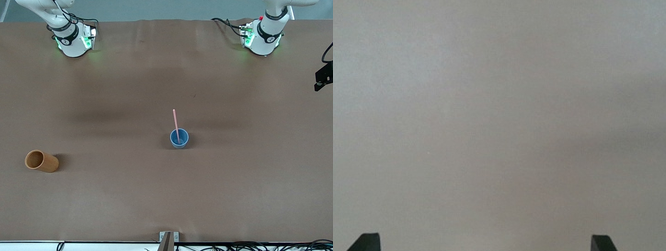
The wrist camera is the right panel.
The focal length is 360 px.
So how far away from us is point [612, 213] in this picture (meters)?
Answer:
0.637 m
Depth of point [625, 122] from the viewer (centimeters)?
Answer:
61.3 cm
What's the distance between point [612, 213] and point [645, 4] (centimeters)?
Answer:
36.6 cm
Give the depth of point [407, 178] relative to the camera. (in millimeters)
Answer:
633 mm
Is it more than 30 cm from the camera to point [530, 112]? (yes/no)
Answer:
yes
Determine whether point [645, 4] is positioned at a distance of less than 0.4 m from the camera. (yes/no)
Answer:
no
